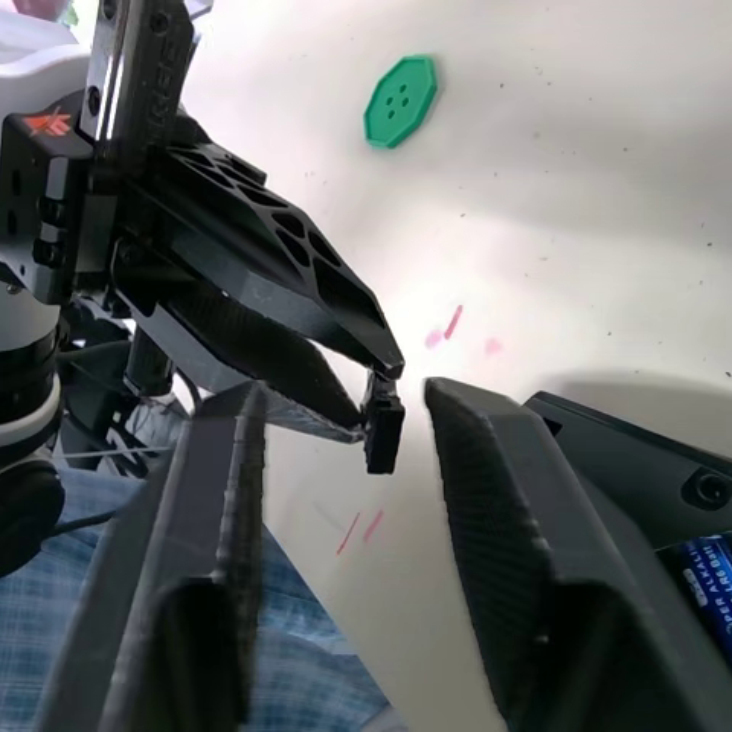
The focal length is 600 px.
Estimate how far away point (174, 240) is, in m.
0.13
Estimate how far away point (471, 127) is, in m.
0.25
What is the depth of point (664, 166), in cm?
18.1
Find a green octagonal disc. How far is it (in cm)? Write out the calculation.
Pixel: (403, 95)
Edges: (378, 145), (423, 55)
Apparent size = √((423 − 378)² + (145 − 55)²) = 101 px
Real size ≈ 4.5 cm
Depth = focal length × real size ÷ apparent size = 600 × 4.5 ÷ 101 = 26.7 cm
